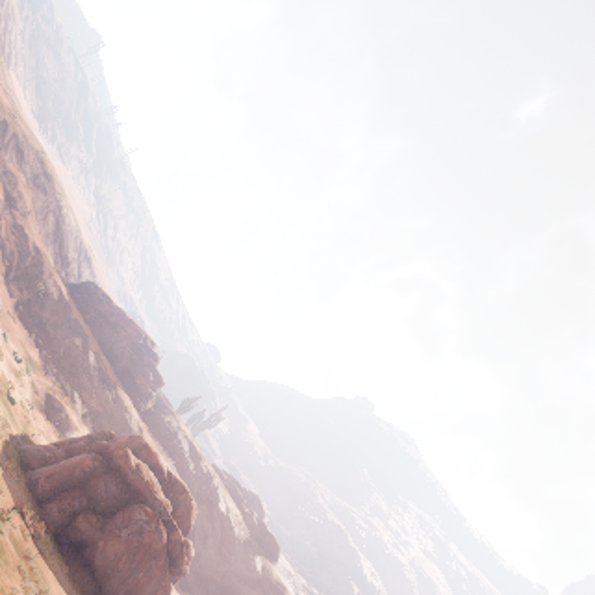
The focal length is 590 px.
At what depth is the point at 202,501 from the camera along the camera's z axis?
5395cm

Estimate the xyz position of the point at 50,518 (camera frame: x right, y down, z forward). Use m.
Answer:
(-8.91, 7.94, 19.93)

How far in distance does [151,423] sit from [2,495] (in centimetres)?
4065

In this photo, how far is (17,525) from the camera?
15590 millimetres

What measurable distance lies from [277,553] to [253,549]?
15.4ft

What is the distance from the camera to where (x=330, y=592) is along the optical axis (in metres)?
75.7

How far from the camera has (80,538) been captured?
20.1m

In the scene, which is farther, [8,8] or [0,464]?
[8,8]

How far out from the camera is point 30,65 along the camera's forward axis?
72.0 meters

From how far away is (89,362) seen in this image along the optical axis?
45697 mm

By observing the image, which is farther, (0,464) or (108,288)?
(108,288)

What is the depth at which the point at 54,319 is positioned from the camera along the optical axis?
44.4 m

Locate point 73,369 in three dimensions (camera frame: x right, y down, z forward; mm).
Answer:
(-17711, 5688, 43771)

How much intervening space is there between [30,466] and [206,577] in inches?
1257

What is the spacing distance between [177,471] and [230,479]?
429 inches

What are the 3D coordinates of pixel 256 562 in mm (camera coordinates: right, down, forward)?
(-4277, 24410, 54879)

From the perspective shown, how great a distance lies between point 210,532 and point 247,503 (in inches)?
385

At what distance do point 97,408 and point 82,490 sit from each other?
80.3 ft

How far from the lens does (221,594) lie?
4906cm

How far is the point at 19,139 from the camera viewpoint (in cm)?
5099
